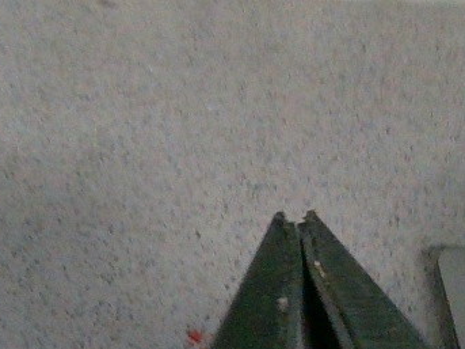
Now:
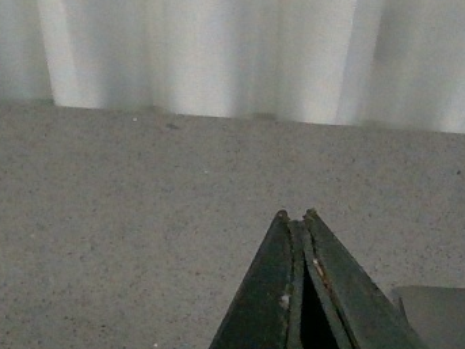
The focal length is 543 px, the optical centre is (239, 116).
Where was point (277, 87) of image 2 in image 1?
out of view
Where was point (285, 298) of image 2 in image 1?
on the gripper
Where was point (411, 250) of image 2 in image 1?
[450, 184]
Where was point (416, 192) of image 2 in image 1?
[455, 94]
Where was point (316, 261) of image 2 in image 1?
on the gripper
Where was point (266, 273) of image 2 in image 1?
on the gripper
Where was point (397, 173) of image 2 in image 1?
[426, 66]
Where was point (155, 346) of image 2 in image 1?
out of view
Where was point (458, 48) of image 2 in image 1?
out of view
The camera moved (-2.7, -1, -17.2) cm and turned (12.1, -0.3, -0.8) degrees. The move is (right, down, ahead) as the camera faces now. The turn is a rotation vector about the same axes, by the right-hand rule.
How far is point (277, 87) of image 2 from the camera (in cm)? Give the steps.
Match in image 1: out of view, so can't triangulate
Estimated depth ≈ 62.9 cm
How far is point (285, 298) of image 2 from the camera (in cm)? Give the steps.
Match in image 1: it moves with the camera, so can't triangulate
Estimated depth ≈ 7.5 cm
